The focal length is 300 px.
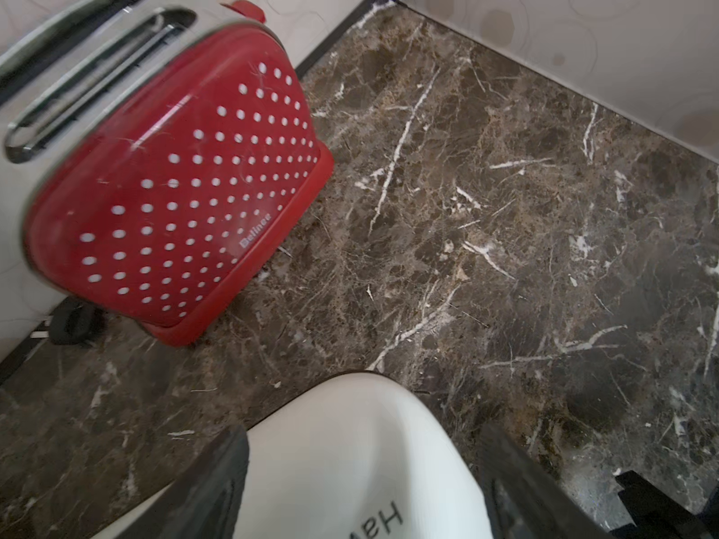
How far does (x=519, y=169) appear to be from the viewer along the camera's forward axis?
397 mm

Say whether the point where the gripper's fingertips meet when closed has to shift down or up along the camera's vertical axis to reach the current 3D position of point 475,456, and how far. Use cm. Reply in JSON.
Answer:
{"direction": "down", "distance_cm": 12.3}

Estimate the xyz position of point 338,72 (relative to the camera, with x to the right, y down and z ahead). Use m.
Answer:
(-0.032, -0.279, 0.455)

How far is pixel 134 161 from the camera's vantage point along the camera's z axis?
0.196 m

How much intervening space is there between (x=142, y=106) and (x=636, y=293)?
1.636 ft

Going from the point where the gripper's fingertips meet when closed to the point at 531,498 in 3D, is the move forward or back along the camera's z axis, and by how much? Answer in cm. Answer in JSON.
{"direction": "back", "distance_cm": 2.8}

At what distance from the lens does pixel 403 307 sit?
0.345 meters

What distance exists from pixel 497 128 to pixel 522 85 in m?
0.088

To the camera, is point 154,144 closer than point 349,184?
Yes

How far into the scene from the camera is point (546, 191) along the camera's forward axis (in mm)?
387

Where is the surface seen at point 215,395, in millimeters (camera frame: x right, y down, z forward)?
(-151, 124, 321)

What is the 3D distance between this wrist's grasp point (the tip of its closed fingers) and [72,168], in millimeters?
221

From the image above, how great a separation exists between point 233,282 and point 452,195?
0.926 ft

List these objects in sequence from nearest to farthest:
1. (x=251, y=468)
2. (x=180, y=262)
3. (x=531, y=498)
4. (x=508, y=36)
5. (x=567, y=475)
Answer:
(x=531, y=498), (x=251, y=468), (x=180, y=262), (x=567, y=475), (x=508, y=36)

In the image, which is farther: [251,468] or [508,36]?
[508,36]

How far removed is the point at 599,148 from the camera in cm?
40.5

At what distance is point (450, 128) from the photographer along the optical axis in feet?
1.379

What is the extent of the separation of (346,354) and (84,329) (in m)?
0.279

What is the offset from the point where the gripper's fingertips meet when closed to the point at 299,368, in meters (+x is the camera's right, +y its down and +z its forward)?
(-0.067, 0.050, 0.232)

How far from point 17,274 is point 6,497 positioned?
0.676 feet

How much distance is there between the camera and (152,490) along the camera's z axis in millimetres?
296

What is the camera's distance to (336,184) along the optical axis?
39.6 cm

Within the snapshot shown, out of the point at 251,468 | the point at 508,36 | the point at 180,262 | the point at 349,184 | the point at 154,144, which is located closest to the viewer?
the point at 251,468

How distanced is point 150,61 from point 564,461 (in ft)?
1.537

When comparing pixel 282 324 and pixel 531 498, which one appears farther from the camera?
pixel 282 324

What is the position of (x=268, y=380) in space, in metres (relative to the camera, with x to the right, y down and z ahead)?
(-0.097, 0.111, 0.325)

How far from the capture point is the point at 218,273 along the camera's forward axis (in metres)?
0.307
